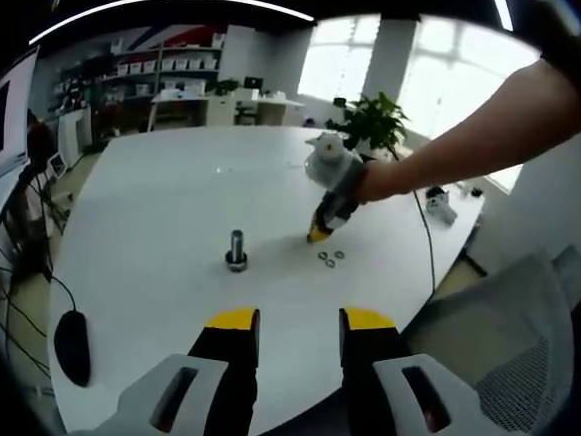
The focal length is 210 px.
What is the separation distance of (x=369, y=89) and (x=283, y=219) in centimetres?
293.4

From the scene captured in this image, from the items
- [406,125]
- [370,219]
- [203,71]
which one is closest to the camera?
[370,219]

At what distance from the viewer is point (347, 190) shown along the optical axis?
0.996ft

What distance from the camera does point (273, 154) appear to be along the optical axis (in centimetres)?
79.4

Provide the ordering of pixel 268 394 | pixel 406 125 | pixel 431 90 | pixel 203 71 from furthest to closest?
pixel 203 71 > pixel 406 125 > pixel 431 90 > pixel 268 394

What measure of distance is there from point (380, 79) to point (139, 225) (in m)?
3.116

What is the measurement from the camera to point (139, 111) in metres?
3.517

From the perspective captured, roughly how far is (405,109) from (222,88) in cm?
268.0

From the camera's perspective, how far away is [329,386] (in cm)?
19.4

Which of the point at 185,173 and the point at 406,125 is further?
the point at 406,125

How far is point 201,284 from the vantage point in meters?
0.285

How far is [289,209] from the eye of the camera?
19.41 inches

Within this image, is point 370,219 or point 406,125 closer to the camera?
point 370,219

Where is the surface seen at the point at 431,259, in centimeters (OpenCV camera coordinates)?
(34.5, 10.3, 43.1)

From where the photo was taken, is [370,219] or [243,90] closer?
[370,219]

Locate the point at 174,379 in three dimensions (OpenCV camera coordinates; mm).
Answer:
(-39, 53, 47)

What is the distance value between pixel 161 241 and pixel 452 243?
0.764m

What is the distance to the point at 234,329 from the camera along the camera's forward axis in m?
0.084

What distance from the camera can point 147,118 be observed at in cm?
372.7

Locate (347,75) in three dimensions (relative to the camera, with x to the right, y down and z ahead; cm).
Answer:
(92.5, -235.8, 283.9)

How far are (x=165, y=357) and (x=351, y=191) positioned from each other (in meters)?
0.344

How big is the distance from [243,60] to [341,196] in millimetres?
5458

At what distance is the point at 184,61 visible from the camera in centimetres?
339.5
